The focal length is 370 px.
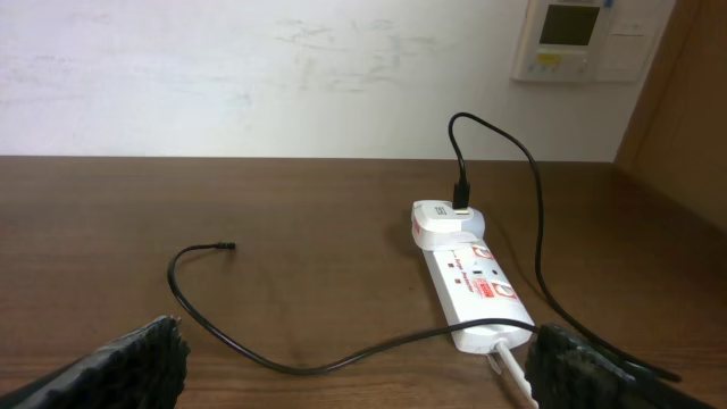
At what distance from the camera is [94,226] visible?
41.9cm

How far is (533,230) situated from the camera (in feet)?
1.514

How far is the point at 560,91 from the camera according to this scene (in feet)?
1.976

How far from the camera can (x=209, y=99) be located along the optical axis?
55.7cm

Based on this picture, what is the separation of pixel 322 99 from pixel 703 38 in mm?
559

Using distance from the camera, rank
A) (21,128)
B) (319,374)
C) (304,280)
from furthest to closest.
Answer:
1. (21,128)
2. (304,280)
3. (319,374)

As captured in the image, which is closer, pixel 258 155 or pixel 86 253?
pixel 86 253

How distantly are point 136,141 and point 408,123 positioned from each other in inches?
17.07

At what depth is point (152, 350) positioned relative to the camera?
8.1 cm

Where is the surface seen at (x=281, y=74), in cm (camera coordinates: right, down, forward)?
(-11.8, -19.3, 54.9)

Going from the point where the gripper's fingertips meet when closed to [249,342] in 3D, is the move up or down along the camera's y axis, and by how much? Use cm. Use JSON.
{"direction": "down", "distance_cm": 7.6}

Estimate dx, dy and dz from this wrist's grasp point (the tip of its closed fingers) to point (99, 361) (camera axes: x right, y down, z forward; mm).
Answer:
(-48, -6, -27)

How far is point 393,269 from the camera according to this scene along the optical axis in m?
0.380

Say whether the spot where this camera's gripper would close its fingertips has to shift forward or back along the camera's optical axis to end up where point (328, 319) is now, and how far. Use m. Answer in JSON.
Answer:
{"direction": "forward", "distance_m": 0.223}

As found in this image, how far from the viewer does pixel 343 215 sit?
469 mm

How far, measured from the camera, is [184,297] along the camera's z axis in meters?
0.331

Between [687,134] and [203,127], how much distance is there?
736 millimetres

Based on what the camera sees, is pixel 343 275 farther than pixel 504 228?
No

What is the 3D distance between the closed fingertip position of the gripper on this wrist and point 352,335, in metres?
0.222

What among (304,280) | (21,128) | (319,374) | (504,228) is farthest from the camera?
(21,128)

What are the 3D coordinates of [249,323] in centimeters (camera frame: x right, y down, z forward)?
(-9.4, 10.1, 31.1)

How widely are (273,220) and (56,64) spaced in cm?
39.3

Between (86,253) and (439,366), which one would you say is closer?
(439,366)

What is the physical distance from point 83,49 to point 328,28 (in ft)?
1.120

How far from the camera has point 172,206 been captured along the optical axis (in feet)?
1.523

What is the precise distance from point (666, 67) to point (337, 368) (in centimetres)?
67.2

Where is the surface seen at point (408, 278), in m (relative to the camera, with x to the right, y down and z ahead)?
(0.048, 0.075, 0.369)
